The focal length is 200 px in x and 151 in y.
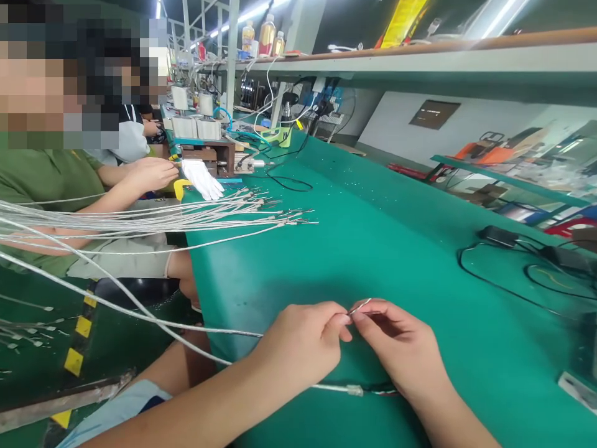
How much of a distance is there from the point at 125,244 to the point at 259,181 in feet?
1.573

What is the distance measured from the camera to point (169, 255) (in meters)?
0.552

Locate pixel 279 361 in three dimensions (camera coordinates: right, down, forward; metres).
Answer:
(-0.019, 0.169, 0.182)

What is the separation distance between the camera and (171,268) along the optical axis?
0.557 metres

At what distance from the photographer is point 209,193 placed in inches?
19.16

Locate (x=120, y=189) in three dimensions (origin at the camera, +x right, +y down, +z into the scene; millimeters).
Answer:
(-418, -109, 416)

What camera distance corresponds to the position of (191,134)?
1.472 feet

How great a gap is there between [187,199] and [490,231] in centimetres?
94.3

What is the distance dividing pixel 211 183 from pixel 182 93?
252 millimetres

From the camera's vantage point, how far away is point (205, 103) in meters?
0.428

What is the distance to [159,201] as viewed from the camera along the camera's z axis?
75.8 cm

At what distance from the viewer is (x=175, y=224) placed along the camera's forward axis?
0.365m

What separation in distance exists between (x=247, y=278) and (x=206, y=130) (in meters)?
0.469

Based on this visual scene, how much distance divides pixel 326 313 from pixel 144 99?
1.701m

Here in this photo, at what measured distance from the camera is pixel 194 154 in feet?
1.566

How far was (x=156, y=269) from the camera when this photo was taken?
1.762 ft

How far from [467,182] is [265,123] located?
3.740 metres

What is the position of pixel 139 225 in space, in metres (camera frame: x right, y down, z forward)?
(-0.283, 0.002, 0.319)
